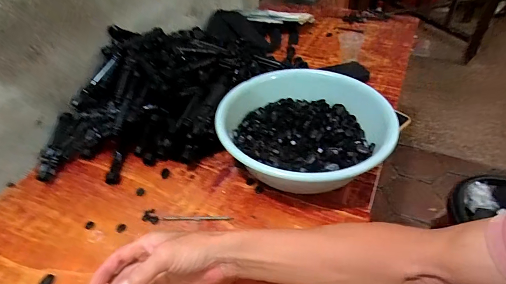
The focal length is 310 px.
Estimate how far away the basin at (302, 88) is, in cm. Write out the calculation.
Edge pixels: (215, 131), (400, 131)
Physical size ≈ 33.9 cm
Size in the image = 400 - 215 = 185 px
Distance from the camera = focal length × physical size / size in the image = 310 × 33.9 / 185 = 56.8 cm
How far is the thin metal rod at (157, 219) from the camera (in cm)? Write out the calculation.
Edge pixels: (144, 211), (231, 219)
Physical size ≈ 13.9 cm
Size in the image = √((231 - 144)² + (219 - 211)²) = 87 px
Distance from the camera = focal length × physical size / size in the image = 310 × 13.9 / 87 = 49.5 cm
